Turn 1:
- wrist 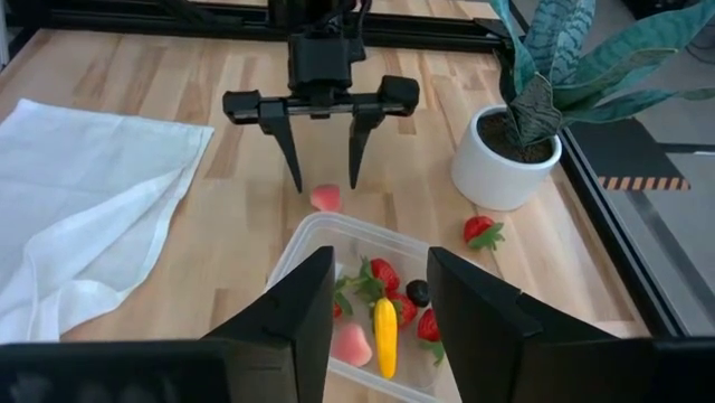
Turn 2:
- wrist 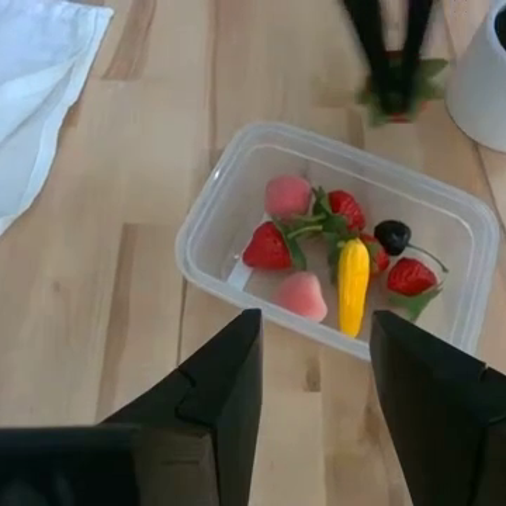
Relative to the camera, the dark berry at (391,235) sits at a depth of 0.305 meters.
